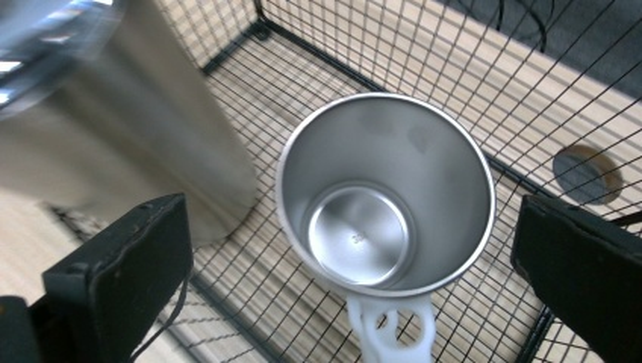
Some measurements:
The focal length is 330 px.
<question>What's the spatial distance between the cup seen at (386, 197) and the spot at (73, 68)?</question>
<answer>approximately 7.2 in</answer>
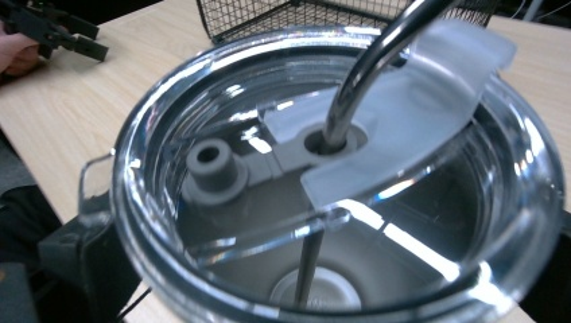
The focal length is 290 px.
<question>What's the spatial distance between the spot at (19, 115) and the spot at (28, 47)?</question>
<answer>approximately 4.5 in</answer>
